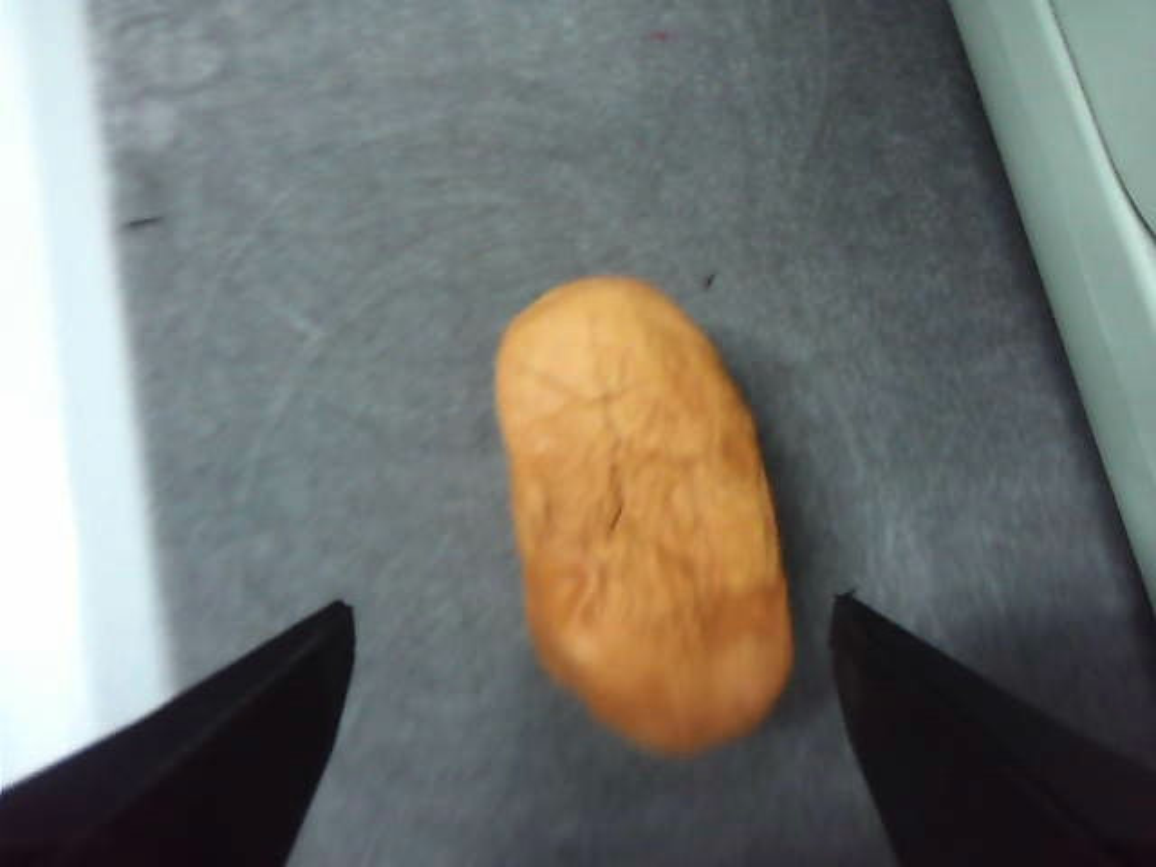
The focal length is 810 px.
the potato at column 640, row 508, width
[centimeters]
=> around 4.8 centimetres
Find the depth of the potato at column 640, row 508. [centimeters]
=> around 14.6 centimetres
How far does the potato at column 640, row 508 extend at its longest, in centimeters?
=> around 9.0 centimetres
